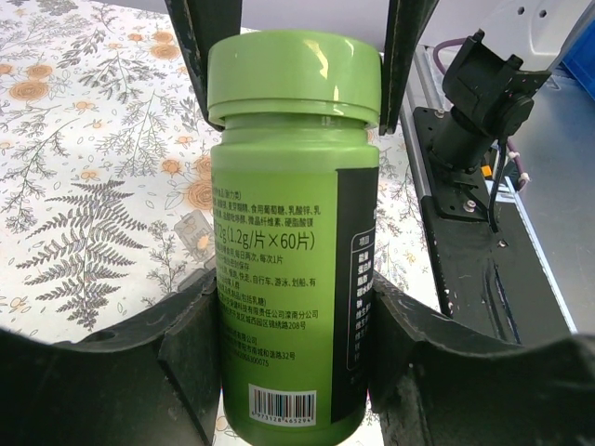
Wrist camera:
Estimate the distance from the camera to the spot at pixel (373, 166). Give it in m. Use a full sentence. From the viewpoint of this photo, the spot at pixel (373, 166) is 0.097 meters away.
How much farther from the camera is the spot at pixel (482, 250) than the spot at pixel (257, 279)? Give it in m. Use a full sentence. The spot at pixel (482, 250) is more remote from the camera than the spot at pixel (257, 279) by 0.295 meters.
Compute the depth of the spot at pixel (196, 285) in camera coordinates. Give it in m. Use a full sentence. The photo places the spot at pixel (196, 285) at a depth of 0.114 meters.
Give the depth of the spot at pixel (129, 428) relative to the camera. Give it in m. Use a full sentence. The camera's distance to the spot at pixel (129, 428) comes out to 0.064 meters.
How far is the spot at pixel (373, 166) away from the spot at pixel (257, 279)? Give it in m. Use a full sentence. The distance of the spot at pixel (373, 166) from the spot at pixel (257, 279) is about 0.043 meters.
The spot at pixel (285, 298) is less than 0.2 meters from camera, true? Yes
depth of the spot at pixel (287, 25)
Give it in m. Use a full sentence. Seen from the camera, the spot at pixel (287, 25) lies at a depth of 0.631 meters.
